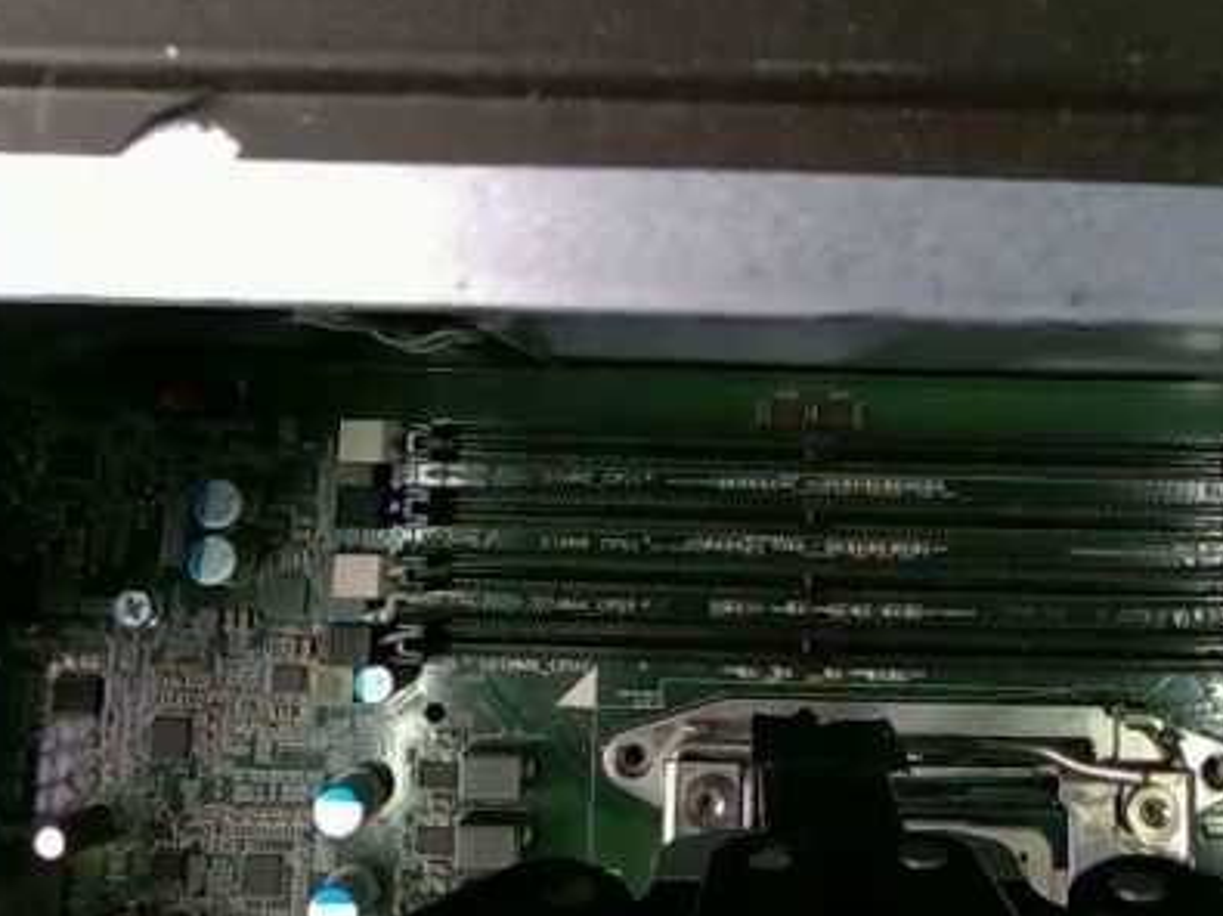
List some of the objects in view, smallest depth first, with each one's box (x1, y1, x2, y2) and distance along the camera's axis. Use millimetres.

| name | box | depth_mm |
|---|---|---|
| blue cylindrical capacitor | [313, 764, 393, 839] | 187 |
| blue cylindrical capacitor | [186, 535, 238, 588] | 192 |
| blue cylindrical capacitor | [189, 477, 245, 532] | 193 |

